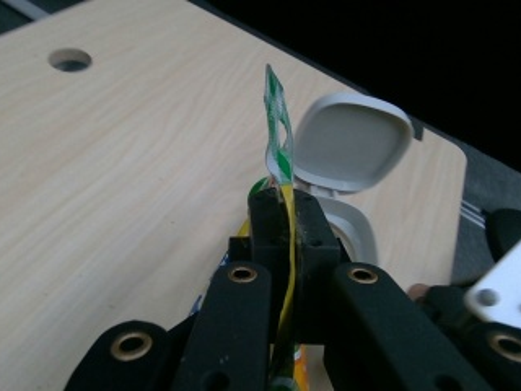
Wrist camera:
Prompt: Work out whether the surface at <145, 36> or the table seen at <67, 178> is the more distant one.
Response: the surface at <145, 36>

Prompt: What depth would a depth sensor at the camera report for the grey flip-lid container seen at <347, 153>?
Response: 25.5 centimetres

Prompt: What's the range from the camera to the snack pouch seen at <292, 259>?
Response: 8.5 centimetres

